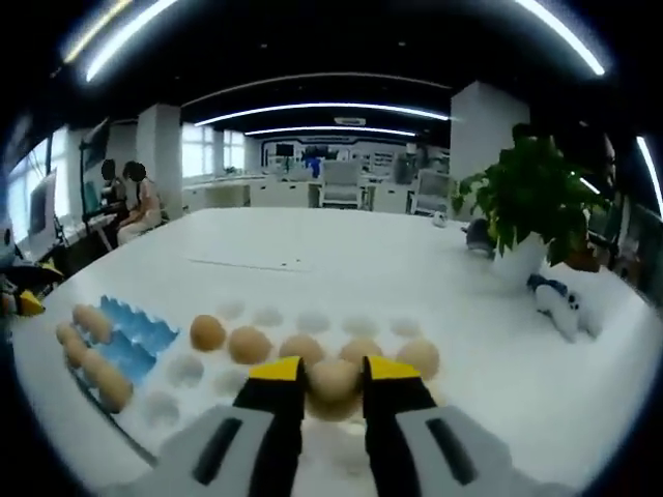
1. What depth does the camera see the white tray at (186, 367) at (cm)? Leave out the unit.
15.1
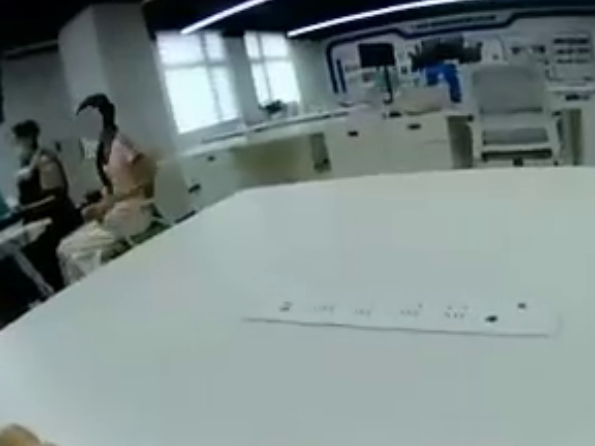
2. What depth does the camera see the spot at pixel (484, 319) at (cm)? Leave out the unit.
32.6
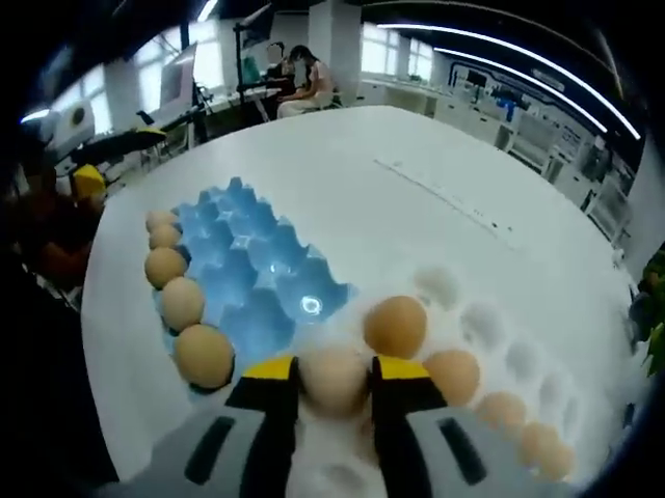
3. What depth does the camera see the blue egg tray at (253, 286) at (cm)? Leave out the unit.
15.1
